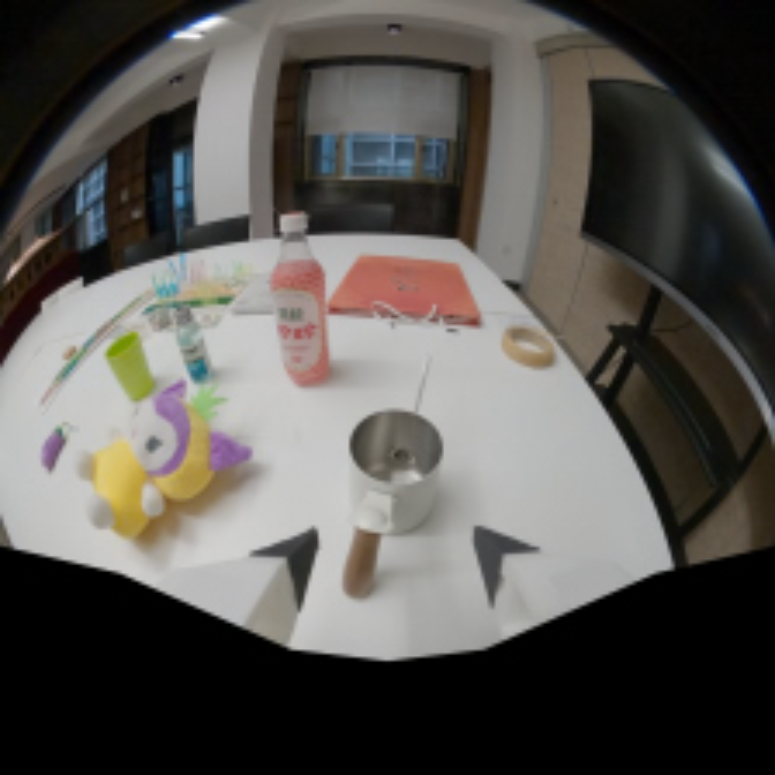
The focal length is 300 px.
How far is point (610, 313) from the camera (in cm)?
145.0
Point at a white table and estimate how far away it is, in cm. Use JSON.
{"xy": [572, 434], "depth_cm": 35.3}
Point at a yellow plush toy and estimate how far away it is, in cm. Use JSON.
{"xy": [147, 468], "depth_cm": 20.8}
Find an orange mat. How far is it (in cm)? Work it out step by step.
Position in the image: (406, 285)
Edge pixels: (341, 284), (473, 294)
Size in pixels = sqrt((473 - 341)^2 + (294 - 284)^2) = 132 px
True size: about 29.9 cm
Depth = focal length * true size / size in pixels = 300 * 29.9 / 132 = 68.0 cm
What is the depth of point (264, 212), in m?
2.498
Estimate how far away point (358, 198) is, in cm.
388.3
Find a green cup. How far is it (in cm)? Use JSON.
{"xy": [129, 365], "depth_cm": 32.2}
